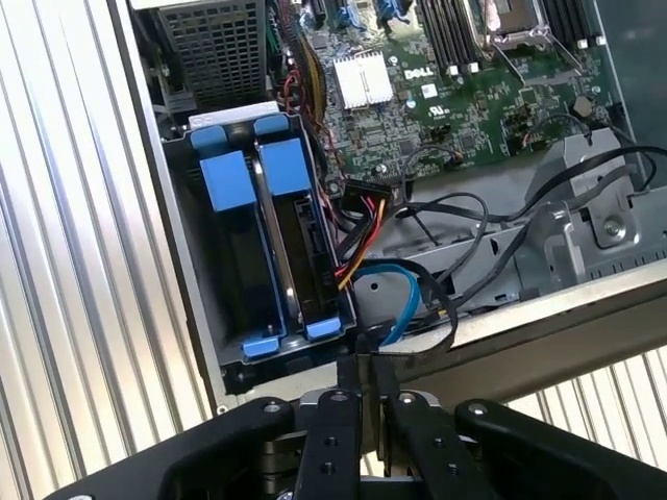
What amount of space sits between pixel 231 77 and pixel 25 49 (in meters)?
0.211

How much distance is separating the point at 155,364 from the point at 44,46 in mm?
286

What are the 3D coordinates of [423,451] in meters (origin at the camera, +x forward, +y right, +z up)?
(0.086, 0.019, -0.042)

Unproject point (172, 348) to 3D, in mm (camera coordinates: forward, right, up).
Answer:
(347, -137, -79)

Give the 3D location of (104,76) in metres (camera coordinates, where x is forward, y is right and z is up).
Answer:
(0.352, -0.198, 0.154)

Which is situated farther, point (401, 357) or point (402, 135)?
point (402, 135)

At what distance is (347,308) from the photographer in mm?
209

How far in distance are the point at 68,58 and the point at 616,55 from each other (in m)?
0.503

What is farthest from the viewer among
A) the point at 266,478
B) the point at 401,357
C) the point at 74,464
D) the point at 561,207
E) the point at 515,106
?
the point at 515,106

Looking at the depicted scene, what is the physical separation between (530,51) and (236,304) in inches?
14.25

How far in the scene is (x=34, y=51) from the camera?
0.345 meters

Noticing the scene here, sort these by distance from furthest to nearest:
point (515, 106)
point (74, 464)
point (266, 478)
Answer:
point (515, 106), point (74, 464), point (266, 478)

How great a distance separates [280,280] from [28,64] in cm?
31.5

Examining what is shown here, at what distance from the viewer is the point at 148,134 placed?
186mm

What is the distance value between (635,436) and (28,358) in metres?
0.555

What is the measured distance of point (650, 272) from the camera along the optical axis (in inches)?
8.76

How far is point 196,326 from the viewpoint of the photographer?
0.186m

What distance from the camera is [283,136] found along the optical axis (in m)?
0.211

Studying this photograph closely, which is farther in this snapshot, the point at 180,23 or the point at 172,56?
the point at 172,56

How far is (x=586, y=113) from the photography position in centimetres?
39.0

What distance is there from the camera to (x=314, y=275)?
0.208 m

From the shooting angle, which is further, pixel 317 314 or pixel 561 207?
pixel 561 207

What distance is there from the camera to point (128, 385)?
340 millimetres
